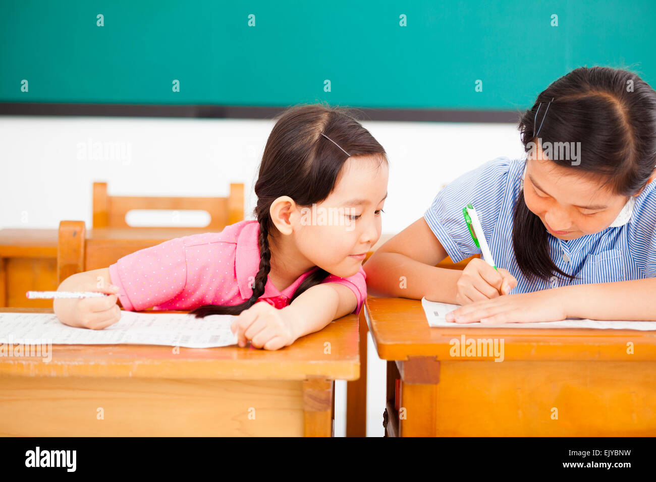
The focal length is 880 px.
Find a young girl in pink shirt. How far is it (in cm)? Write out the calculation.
Location: (269, 246)
Edges: (69, 324), (387, 172)
Size in pixels = sqrt((387 - 69)**2 + (324 - 172)**2) = 352 px
True size ~ 56.5 cm
Distance from the camera = focal length * true size / size in pixels = 880 * 56.5 / 352 = 141.2 cm
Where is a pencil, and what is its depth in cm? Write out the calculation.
Location: (63, 294)
Edges: (25, 294), (107, 294)
Size in pixels = 107 - 25 = 82 px
True size ~ 11.2 cm
Distance from the camera = focal length * true size / size in pixels = 880 * 11.2 / 82 = 120.2 cm
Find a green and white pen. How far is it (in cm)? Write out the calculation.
Location: (478, 233)
Edges: (466, 205), (497, 270)
Size in pixels = sqrt((497 - 466)**2 + (270 - 205)**2) = 72 px
True size ~ 11.6 cm
Distance from the camera = focal length * true size / size in pixels = 880 * 11.6 / 72 = 141.8 cm
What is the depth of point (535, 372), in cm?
118.0
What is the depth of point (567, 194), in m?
1.328
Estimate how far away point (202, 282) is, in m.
1.447
